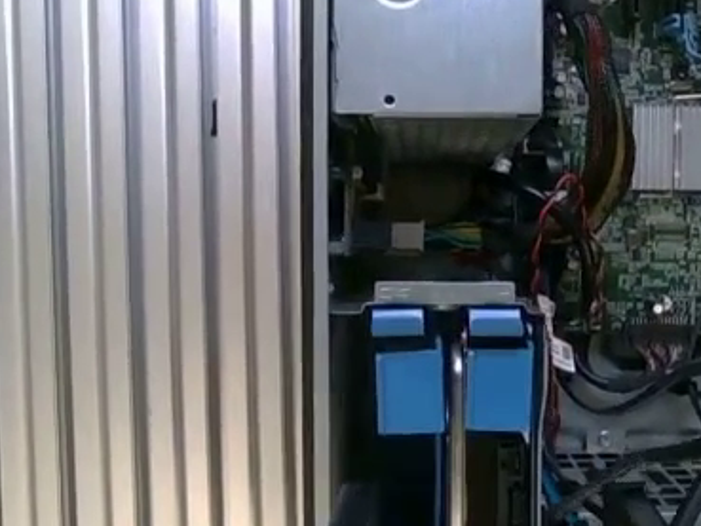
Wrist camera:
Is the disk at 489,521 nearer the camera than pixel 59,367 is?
yes
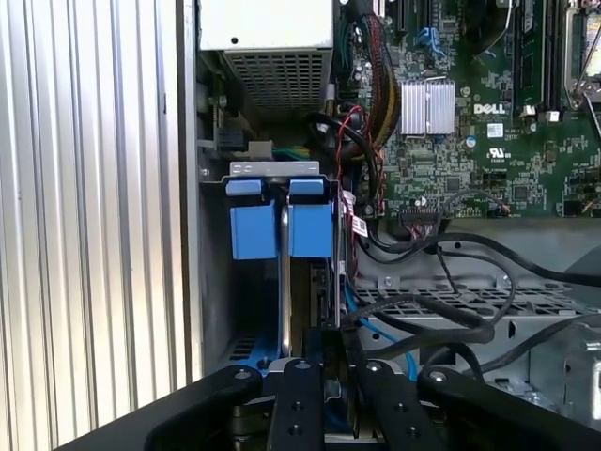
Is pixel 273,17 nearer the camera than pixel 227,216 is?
yes
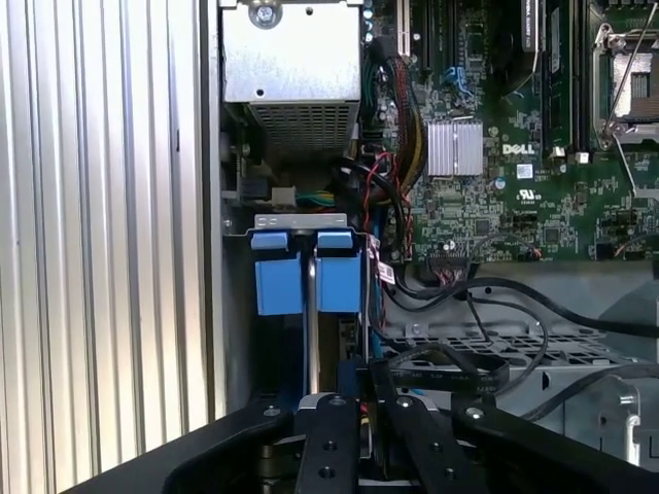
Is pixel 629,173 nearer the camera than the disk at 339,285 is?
no
